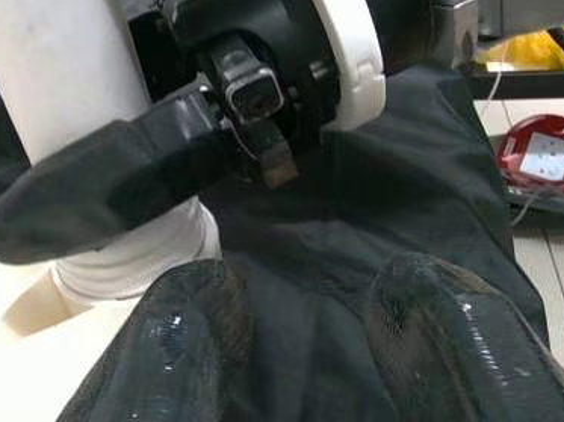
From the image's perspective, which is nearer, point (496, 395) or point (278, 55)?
point (496, 395)

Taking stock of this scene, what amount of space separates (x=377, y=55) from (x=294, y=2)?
24 mm

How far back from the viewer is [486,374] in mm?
62

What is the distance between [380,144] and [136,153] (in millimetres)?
155

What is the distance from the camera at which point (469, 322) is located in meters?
0.068

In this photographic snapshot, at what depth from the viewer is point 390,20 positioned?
171 millimetres

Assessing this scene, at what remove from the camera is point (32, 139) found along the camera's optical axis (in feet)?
0.497

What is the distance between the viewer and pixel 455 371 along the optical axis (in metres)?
0.065

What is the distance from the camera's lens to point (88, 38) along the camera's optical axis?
144mm

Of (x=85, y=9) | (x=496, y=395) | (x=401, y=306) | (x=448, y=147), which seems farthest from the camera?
(x=448, y=147)

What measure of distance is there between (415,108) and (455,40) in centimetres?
11.3

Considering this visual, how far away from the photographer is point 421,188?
0.838ft

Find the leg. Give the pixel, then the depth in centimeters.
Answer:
(38,26), 13.9 centimeters

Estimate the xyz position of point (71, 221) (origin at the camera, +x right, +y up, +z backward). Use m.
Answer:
(-0.049, -0.003, -0.141)

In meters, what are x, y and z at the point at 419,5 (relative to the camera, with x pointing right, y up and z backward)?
(0.038, 0.056, -0.174)

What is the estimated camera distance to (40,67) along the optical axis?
0.143 metres

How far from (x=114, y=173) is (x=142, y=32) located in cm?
4.5

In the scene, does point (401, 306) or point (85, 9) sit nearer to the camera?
point (401, 306)
